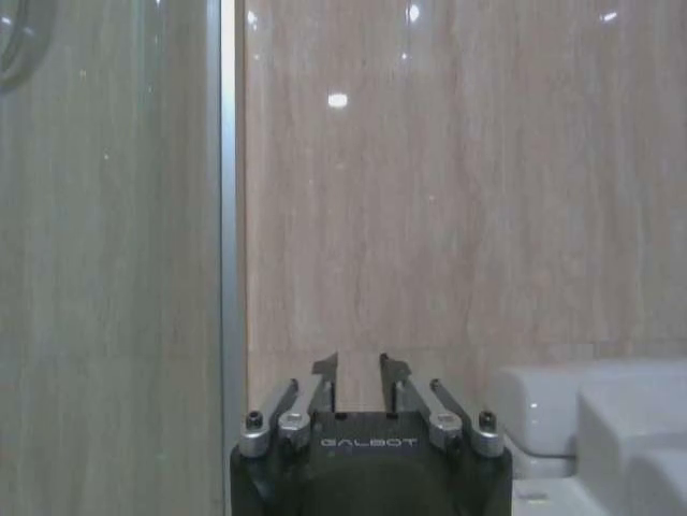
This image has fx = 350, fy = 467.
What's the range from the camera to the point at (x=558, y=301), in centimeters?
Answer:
53.8 centimeters
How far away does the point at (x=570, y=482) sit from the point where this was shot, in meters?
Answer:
0.335 meters
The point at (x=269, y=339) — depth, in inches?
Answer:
19.6 inches
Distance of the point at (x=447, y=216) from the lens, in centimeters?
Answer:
52.9 centimeters
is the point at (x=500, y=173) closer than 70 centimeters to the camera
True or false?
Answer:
True
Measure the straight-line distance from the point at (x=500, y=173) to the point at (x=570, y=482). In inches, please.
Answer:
13.4 inches
